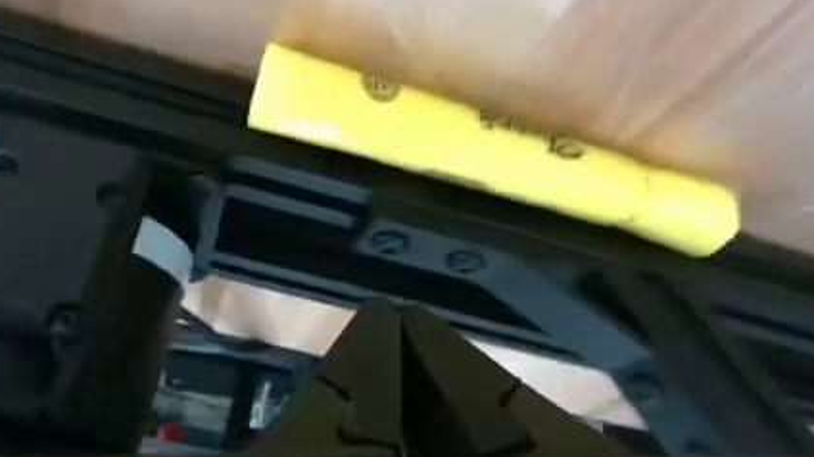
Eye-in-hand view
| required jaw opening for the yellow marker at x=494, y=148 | 0.016 m. |
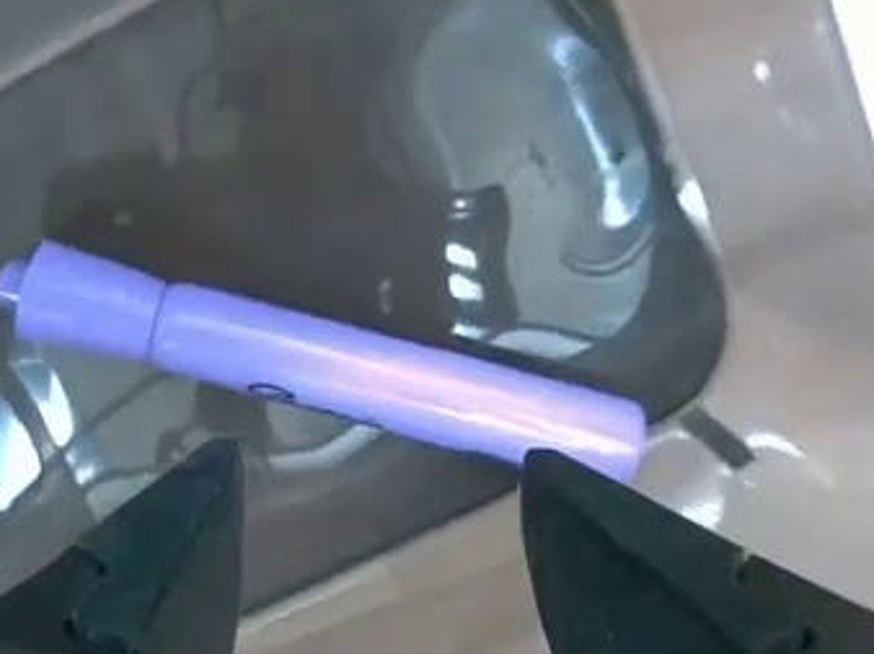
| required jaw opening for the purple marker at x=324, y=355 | 0.017 m. |
